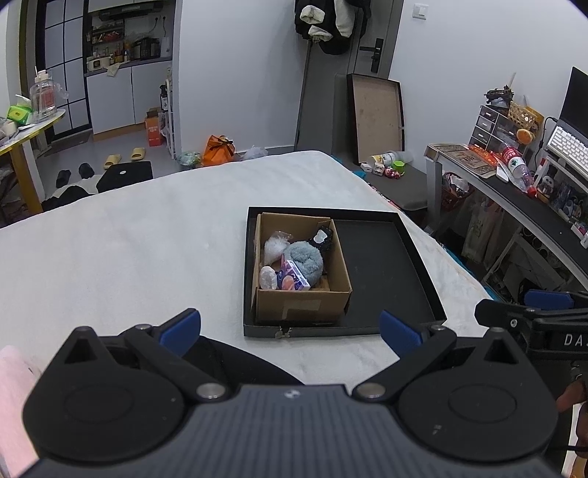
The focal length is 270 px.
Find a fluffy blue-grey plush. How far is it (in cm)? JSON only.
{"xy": [305, 256], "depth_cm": 48.8}
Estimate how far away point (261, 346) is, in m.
0.427
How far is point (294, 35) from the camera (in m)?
1.417
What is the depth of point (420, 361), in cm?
6.9
